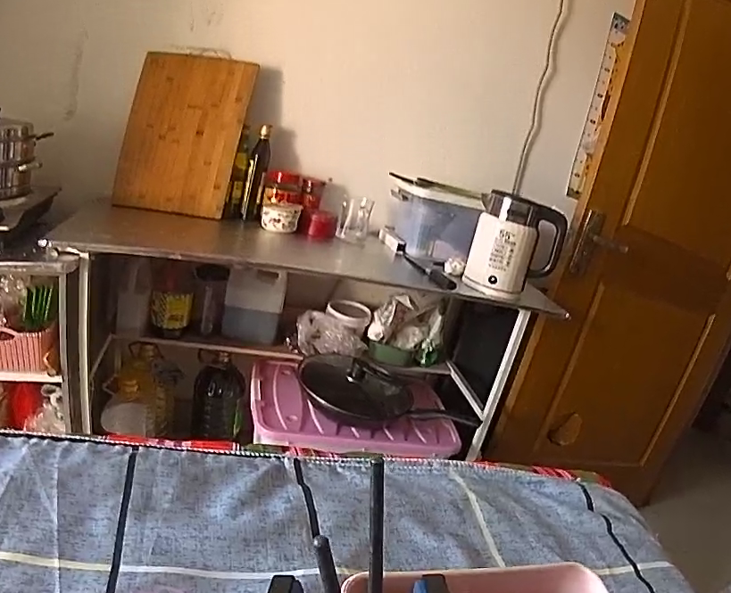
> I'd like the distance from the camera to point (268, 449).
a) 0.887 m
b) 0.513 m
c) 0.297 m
b)
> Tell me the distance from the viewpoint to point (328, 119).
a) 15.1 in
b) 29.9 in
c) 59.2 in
c)
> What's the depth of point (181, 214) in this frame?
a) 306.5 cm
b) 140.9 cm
b)
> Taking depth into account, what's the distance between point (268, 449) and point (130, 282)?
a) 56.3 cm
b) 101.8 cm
b)
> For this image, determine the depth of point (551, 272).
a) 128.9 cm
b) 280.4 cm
a)
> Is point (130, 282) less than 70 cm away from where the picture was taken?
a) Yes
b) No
b)
